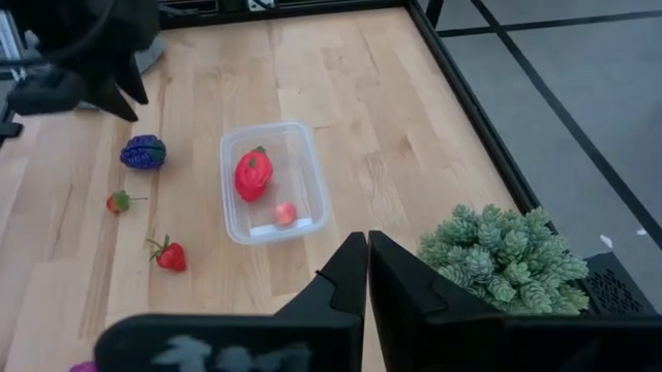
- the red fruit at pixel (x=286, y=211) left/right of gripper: Left.
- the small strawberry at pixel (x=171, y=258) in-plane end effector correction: Left: 19.9 cm, down: 15.8 cm.
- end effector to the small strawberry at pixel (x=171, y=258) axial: 23.9 cm.
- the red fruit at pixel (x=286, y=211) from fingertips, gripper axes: Left: 7.1 cm, down: 12.6 cm, forward: 30.2 cm.
